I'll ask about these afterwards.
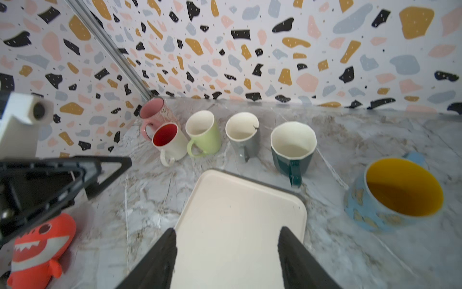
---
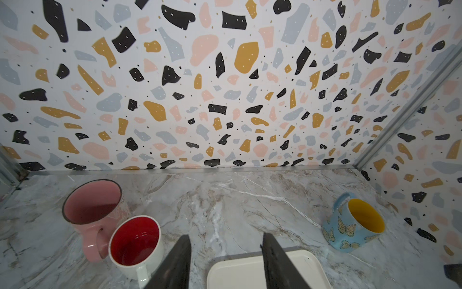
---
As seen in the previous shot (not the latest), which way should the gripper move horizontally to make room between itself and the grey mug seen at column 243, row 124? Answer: Left
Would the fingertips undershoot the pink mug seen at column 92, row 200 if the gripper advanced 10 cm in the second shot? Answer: Yes
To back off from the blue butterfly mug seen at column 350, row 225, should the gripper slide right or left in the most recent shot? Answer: Left
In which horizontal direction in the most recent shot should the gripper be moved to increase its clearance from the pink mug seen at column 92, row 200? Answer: Right
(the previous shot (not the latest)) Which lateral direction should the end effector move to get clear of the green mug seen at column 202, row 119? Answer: Right
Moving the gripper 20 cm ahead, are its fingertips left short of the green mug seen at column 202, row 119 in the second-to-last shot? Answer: Yes
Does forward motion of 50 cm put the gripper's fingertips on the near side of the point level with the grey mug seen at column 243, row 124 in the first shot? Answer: No
